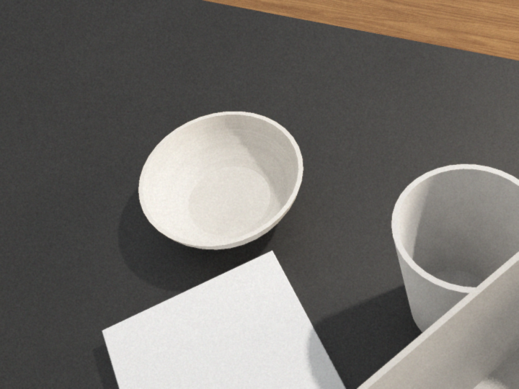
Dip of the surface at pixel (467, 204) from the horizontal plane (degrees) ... 83°
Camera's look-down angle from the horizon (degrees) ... 53°
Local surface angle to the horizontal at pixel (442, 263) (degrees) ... 83°
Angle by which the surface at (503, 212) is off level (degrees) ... 83°
